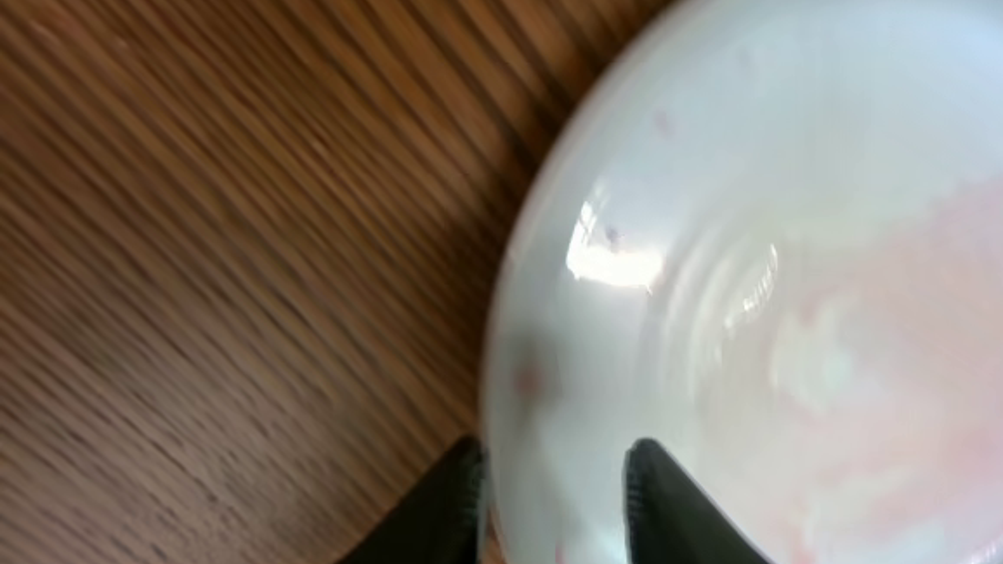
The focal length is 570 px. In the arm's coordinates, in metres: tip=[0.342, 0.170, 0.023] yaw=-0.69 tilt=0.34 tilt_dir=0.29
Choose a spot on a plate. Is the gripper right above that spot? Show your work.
Plate: pixel (804, 299)
Going straight down, the gripper lands at: (534, 410)
Offset right in the picture ≈ 0.060 m
Offset up in the picture ≈ 0.022 m
Picture right, in the arm's axes = (cos(yaw), sin(yaw)) = (cos(-0.69), sin(-0.69)) = (0.771, -0.637)
Picture up, in the arm's axes = (-sin(yaw), cos(yaw)) = (0.637, 0.771)
Move = offset right × picture right + offset up × picture up = 0.060 × (0.771, -0.637) + 0.022 × (0.637, 0.771) = (0.060, -0.021) m
New position = tip + move = (0.342, 0.170) + (0.060, -0.021) = (0.402, 0.149) m
Distance to move = √(0.060² + (-0.021)²) = 0.064 m
Lined up (within 0.02 m)? 0.064 ≥ 0.02, so no
